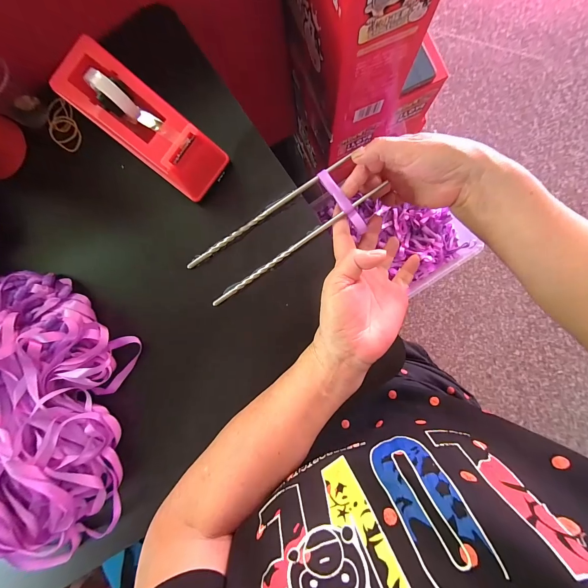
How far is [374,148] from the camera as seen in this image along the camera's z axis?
272 mm

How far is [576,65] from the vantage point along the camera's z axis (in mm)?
1062

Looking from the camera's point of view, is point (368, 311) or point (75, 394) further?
point (75, 394)

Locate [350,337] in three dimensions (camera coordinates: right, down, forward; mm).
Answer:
(48, 37, 245)

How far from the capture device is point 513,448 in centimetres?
21.3

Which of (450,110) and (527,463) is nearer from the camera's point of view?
(527,463)

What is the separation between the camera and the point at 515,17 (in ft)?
3.585

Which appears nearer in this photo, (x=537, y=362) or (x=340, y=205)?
(x=340, y=205)

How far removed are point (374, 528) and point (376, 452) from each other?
0.161ft

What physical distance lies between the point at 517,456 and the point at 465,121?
49.10 inches

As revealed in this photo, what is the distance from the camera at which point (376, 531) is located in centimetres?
19.5

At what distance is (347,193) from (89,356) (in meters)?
0.321

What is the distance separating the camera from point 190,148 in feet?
0.835

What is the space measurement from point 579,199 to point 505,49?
24.94 inches

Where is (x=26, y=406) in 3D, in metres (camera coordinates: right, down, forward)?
(-0.273, 0.115, 0.293)

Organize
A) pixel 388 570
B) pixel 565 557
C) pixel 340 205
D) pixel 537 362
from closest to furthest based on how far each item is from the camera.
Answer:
pixel 565 557 < pixel 388 570 < pixel 340 205 < pixel 537 362

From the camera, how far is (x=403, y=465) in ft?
0.690

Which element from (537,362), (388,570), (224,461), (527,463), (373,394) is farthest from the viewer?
(537,362)

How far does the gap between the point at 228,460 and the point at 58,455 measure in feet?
0.631

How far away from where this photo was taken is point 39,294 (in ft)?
1.012

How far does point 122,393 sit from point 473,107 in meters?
1.390

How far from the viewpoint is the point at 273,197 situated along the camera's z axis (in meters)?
0.317

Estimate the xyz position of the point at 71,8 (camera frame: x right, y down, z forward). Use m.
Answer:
(-0.283, -0.363, 0.366)
